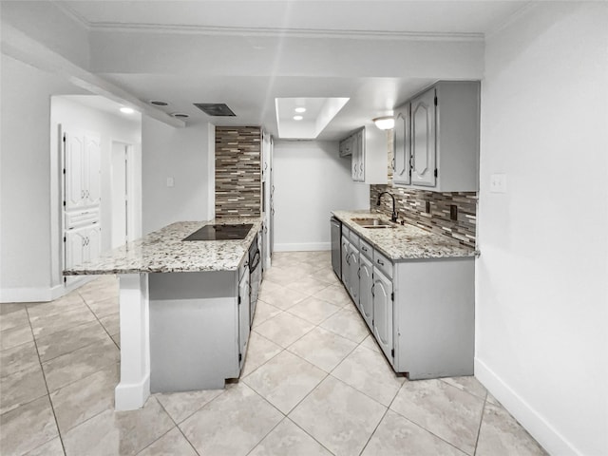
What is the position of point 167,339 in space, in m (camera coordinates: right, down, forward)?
(-0.88, 0.72, 2.06)

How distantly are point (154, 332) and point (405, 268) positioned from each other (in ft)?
5.57

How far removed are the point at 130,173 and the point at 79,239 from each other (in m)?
2.08

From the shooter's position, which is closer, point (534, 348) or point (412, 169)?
point (534, 348)

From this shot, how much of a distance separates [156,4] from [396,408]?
2.69 meters

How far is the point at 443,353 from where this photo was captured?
2236 millimetres

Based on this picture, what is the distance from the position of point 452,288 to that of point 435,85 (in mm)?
1415

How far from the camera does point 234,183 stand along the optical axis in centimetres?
408

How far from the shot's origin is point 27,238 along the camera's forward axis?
3.69 meters

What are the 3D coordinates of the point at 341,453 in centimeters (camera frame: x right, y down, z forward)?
(19, 113, 161)

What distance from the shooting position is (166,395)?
80.7 inches

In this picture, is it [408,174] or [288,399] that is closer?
[288,399]

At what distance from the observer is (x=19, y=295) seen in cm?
369

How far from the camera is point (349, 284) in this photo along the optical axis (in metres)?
3.69

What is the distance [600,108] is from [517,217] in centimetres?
67

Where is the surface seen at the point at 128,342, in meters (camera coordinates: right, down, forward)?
(-1.06, 0.69, 1.93)

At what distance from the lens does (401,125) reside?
2.87 meters

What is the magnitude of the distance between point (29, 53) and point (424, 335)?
113 inches

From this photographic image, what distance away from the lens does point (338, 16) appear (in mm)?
1855

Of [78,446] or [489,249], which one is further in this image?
[489,249]

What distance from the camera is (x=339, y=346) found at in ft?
8.85

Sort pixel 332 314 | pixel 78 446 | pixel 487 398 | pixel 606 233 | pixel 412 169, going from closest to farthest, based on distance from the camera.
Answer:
pixel 606 233 → pixel 78 446 → pixel 487 398 → pixel 412 169 → pixel 332 314

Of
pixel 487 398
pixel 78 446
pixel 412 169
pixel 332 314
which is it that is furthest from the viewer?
pixel 332 314
